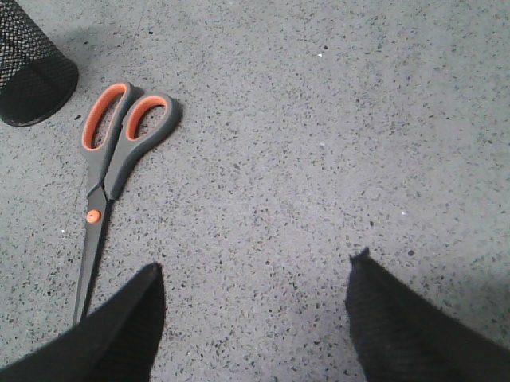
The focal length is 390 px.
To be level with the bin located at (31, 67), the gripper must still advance 238 millimetres.
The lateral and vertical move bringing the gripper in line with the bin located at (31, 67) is 182 millimetres to the left and 47 millimetres up.
